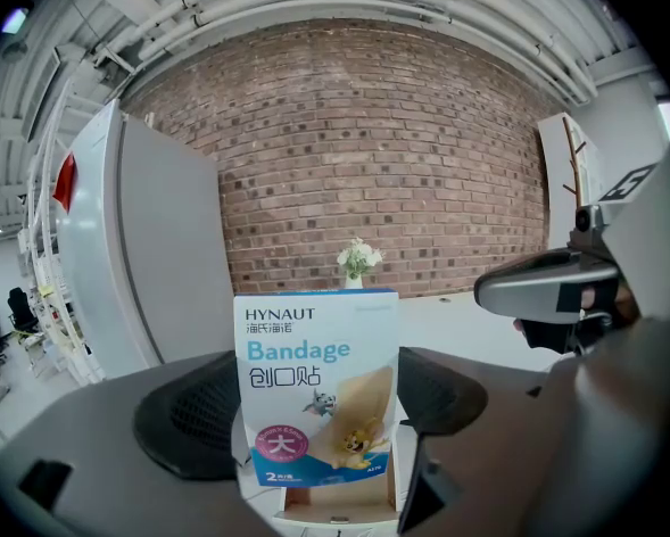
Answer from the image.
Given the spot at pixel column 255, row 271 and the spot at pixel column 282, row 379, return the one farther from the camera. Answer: the spot at pixel column 255, row 271
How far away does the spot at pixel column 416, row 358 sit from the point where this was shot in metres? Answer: 0.070 meters
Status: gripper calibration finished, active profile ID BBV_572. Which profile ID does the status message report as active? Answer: BBV_572
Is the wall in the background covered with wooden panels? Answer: No, it's brick.
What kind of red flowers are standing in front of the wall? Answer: The flowers in front of the wall are white, not red.
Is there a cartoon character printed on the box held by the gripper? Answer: Yes, cartoon characters are printed on the front of the box.
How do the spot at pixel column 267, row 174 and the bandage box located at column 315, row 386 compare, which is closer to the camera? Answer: the bandage box located at column 315, row 386
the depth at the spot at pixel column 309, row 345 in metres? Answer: 0.072 meters
